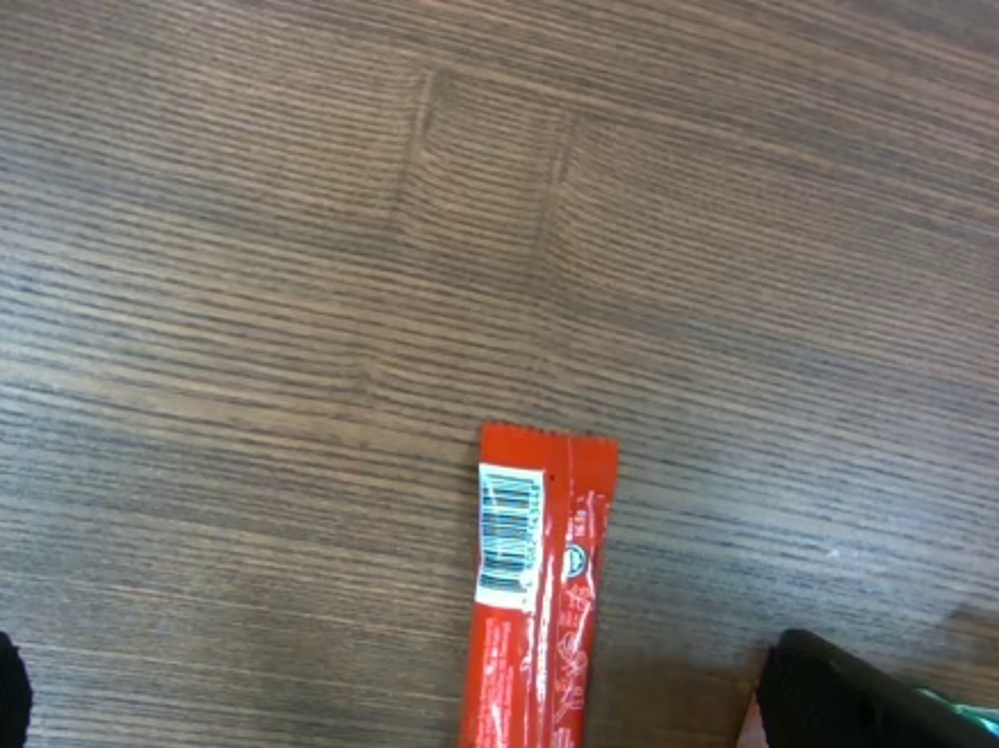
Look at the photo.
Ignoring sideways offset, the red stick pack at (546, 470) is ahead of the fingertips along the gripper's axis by 8.3 cm.
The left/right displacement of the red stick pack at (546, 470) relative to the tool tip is 3.6 cm right.
